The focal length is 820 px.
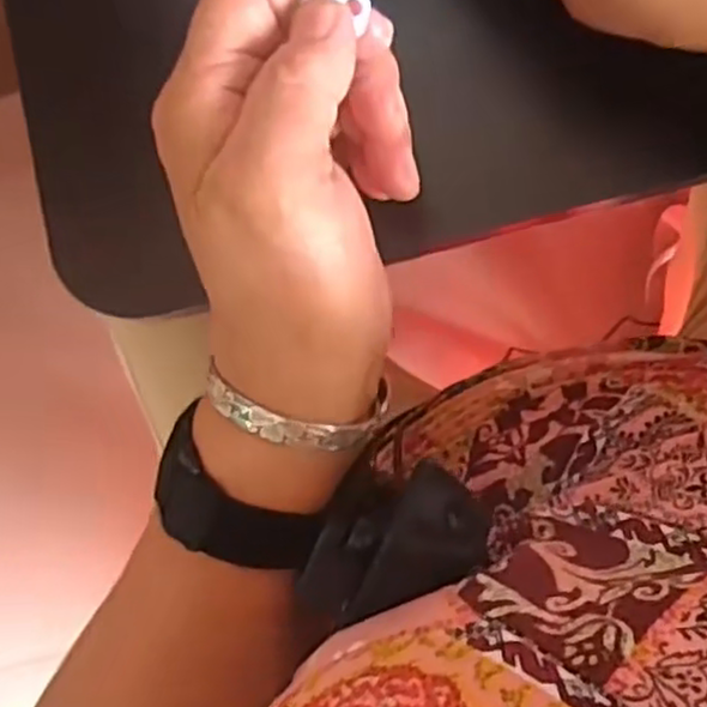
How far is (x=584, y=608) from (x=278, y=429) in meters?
0.093

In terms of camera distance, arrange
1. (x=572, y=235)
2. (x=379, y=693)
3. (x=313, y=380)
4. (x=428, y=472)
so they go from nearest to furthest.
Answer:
(x=379, y=693) → (x=313, y=380) → (x=428, y=472) → (x=572, y=235)

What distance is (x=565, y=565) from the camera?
0.233m

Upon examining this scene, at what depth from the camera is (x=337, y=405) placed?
0.231m

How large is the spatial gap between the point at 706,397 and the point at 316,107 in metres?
0.203

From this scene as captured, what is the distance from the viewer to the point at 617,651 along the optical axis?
0.185 metres

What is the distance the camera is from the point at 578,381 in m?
0.352

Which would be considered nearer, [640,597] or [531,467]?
[640,597]

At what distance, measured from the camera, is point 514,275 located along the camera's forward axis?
997mm

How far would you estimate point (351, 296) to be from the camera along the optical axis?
0.711ft

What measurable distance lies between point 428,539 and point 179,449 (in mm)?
76

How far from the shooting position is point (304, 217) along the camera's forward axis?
0.199 meters

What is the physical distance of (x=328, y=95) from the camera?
0.208m

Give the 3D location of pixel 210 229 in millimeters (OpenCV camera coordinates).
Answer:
(-34, -31, 206)

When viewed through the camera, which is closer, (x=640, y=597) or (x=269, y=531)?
(x=640, y=597)

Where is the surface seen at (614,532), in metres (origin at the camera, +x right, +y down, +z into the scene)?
(0.080, 0.055, 0.244)

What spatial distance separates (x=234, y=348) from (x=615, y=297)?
86.1cm

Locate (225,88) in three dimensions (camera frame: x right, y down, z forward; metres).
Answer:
(-0.032, -0.067, 0.209)

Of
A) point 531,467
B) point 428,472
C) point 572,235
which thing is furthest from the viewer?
point 572,235

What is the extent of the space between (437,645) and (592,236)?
873 millimetres

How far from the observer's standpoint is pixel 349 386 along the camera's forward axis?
0.231 m

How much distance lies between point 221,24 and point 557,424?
0.200 meters

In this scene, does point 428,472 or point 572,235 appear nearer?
point 428,472
